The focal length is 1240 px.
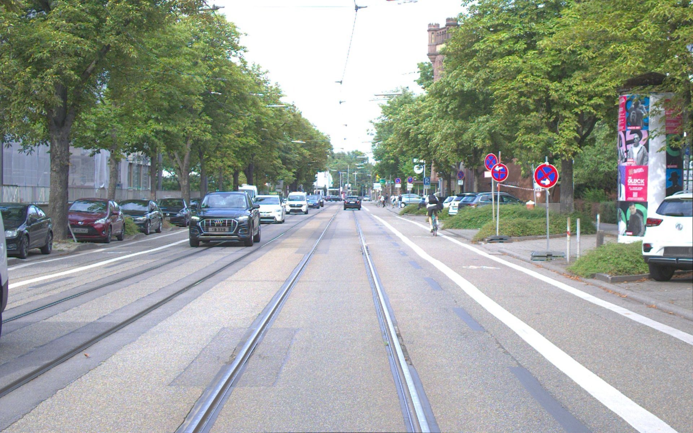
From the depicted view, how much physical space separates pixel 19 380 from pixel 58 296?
849cm

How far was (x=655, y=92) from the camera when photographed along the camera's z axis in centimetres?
2731

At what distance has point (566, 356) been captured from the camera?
12.0 m

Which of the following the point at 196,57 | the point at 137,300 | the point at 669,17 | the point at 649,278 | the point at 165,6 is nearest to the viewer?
the point at 137,300

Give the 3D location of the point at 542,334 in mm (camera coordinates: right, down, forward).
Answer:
(2204, 1350, 13743)

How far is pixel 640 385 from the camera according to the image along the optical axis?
1020 cm

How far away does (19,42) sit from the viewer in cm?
3408

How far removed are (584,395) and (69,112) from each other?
1187 inches

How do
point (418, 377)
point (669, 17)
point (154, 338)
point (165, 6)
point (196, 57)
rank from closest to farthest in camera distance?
point (418, 377) < point (154, 338) < point (669, 17) < point (165, 6) < point (196, 57)

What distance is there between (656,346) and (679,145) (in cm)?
1697

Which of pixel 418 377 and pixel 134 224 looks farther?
pixel 134 224

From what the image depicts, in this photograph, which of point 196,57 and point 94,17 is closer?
point 94,17

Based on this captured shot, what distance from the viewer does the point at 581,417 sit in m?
8.48

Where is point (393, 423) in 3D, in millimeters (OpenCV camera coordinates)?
(333, 1409, 8296)

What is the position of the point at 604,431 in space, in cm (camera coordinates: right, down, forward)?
(168, 141, 801)

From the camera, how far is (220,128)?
64818 millimetres

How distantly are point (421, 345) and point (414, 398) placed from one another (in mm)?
3158

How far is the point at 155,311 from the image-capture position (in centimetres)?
1598

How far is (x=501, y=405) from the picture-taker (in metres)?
8.95

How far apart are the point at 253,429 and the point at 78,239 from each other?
30421 mm

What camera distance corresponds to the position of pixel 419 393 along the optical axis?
369 inches

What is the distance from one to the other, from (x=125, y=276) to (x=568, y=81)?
878 inches

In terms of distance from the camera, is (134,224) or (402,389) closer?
(402,389)
